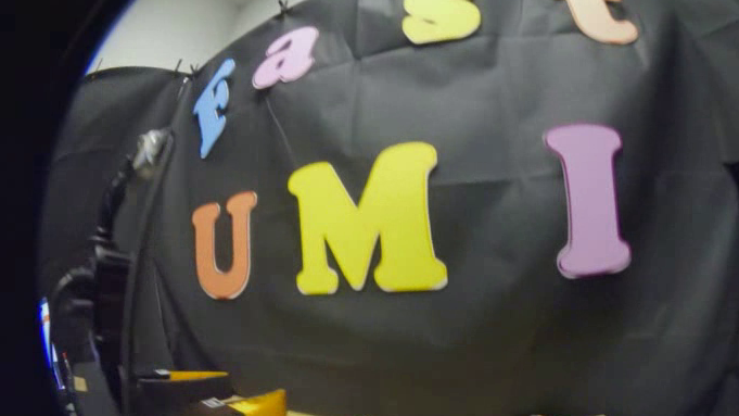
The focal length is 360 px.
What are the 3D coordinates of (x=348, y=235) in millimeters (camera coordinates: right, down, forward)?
(-47, 67, 765)

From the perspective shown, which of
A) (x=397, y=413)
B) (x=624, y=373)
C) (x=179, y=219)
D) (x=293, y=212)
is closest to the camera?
(x=624, y=373)

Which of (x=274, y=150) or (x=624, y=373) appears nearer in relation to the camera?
(x=624, y=373)

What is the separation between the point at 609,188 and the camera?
1.794 ft

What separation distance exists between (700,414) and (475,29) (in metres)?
1.300

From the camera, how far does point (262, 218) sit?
92.1 centimetres

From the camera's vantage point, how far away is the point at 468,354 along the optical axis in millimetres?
616

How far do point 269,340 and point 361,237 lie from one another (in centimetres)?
44.2

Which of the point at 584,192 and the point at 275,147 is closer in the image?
the point at 584,192

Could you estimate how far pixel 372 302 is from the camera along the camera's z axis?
71.6 cm

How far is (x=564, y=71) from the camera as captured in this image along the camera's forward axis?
0.631 meters

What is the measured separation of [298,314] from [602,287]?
0.708 metres

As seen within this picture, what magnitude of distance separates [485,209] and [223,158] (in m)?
0.848

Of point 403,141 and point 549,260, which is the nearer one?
point 549,260

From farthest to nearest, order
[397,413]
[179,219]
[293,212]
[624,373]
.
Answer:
[179,219] → [293,212] → [397,413] → [624,373]

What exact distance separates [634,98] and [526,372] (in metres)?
0.736

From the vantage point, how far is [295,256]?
0.847 meters

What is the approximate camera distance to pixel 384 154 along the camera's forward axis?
756mm

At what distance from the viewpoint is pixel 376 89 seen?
82.2 cm

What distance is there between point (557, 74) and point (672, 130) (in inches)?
12.04

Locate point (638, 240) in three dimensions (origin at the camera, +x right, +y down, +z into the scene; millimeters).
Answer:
(530, 50, 524)

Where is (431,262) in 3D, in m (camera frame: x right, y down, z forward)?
(0.125, 0.125, 0.676)

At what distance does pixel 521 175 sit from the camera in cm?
62.3
